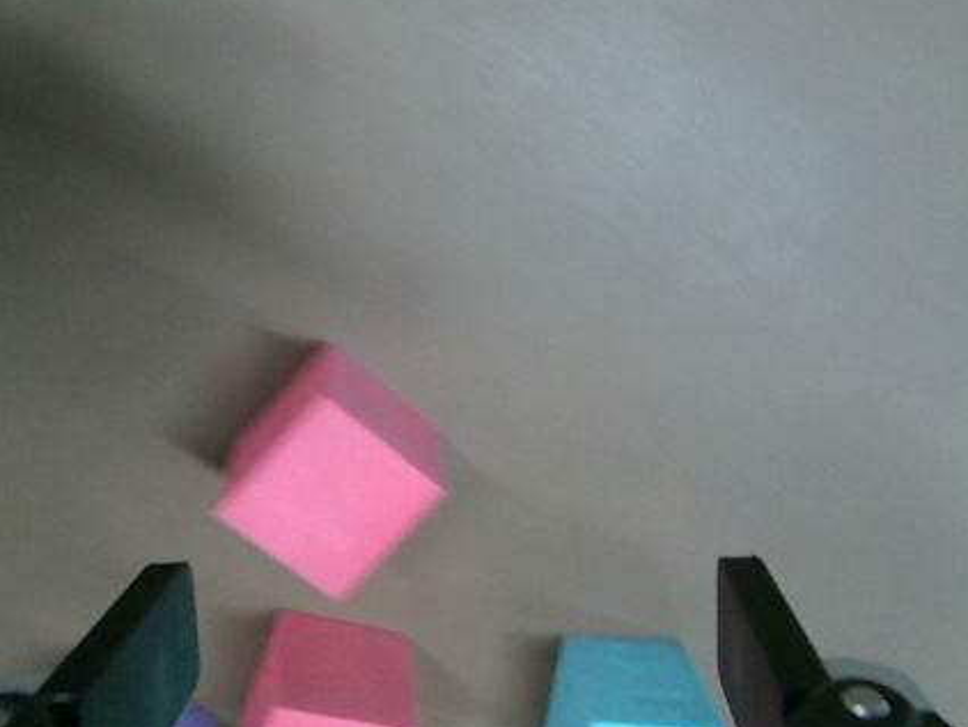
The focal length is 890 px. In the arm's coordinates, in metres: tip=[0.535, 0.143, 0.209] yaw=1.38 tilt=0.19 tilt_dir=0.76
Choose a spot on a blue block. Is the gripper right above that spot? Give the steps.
Blue block: pixel (636, 725)
Where the gripper would land: (407, 280)
Offset right in the picture ≈ 0.085 m
Offset up in the picture ≈ -0.181 m
Picture right, in the arm's axes = (cos(yaw), sin(yaw)) = (cos(1.38), sin(1.38)) = (0.190, 0.982)
Picture up, in the arm's axes = (-sin(yaw), cos(yaw)) = (-0.982, 0.190)
Move = offset right * picture right + offset up * picture up = 0.085 * (0.190, 0.982) + (-0.181) * (-0.982, 0.190) = (0.194, 0.049) m
Target = tip + move = (0.535, 0.143) + (0.194, 0.049) = (0.729, 0.192) m
Length of the move = sqrt(0.194^2 + 0.049^2) = 0.200 m
Lined up (within 0.02 m)? 0.200 >= 0.02, so no
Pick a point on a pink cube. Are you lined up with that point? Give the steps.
Pink cube: pixel (336, 473)
Where the gripper would land: (407, 280)
Offset right in the picture ≈ -0.031 m
Offset up in the picture ≈ -0.053 m
Picture right, in the arm's axes = (cos(yaw), sin(yaw)) = (cos(1.38), sin(1.38)) = (0.190, 0.982)
Picture up, in the arm's axes = (-sin(yaw), cos(yaw)) = (-0.982, 0.190)
Move = offset right * picture right + offset up * picture up = -0.031 * (0.190, 0.982) + (-0.053) * (-0.982, 0.190) = (0.046, -0.041) m
Target = tip + move = (0.535, 0.143) + (0.046, -0.041) = (0.581, 0.102) m
Length of the move = sqrt(0.046^2 + (-0.041)^2) = 0.062 m
Lined up (within 0.02 m)? 0.062 >= 0.02, so no
